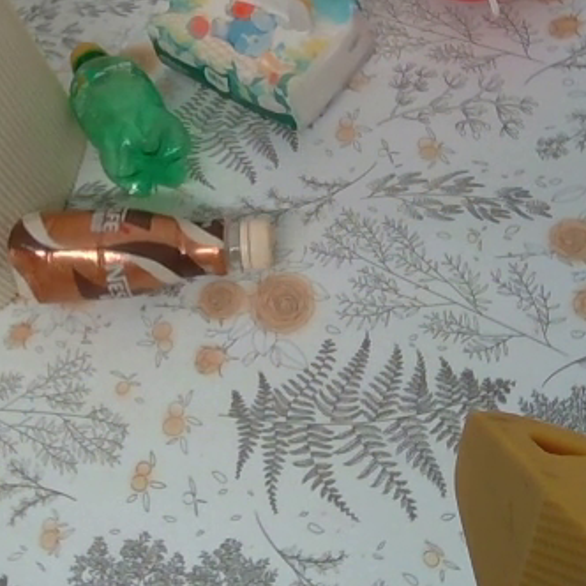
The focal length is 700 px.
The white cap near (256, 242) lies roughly 13 in from the fingertips.
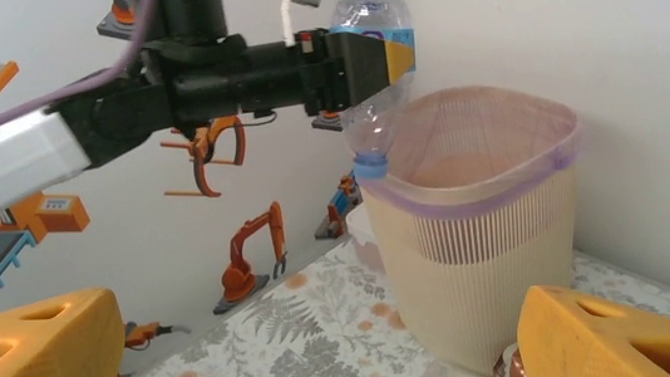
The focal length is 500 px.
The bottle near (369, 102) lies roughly 13 in from the fingertips.
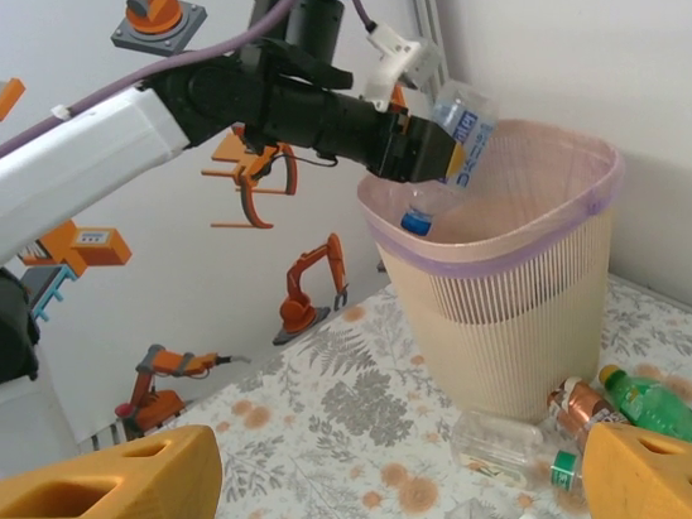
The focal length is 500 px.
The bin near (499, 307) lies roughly 16 in from the fingertips.
